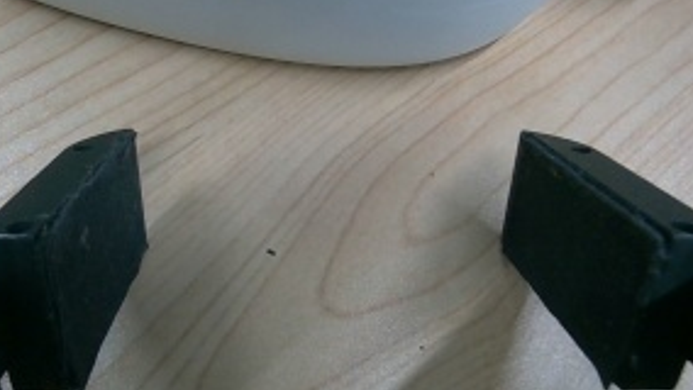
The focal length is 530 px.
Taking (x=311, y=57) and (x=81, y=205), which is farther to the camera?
(x=311, y=57)

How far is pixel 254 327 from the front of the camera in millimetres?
98

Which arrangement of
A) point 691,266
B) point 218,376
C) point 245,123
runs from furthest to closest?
point 245,123 → point 218,376 → point 691,266

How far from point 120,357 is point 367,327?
0.149 feet

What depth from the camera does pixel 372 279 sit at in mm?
105

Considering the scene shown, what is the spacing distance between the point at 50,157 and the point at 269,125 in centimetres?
4.8

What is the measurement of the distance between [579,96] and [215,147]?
84mm

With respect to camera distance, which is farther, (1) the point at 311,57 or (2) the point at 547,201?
(1) the point at 311,57

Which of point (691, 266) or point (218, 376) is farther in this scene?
point (218, 376)

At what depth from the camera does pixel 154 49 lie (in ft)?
0.39

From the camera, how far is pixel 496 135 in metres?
0.12

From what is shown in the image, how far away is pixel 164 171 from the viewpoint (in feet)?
0.35

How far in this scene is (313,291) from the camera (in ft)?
0.34

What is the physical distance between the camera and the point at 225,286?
0.10 meters

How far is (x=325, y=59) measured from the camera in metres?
0.12

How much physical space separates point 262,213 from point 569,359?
0.210 ft

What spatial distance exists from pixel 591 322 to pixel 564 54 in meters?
0.08

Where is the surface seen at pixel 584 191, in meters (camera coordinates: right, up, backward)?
(0.032, 0.001, -0.076)

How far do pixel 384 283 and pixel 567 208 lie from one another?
0.04 m

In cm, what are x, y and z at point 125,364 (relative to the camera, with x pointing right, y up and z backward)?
(-4.0, -3.1, -9.3)

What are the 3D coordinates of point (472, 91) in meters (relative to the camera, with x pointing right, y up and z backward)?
(0.028, 0.024, -0.125)

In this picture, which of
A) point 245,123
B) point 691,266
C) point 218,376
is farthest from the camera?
point 245,123

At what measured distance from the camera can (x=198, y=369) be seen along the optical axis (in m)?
0.09
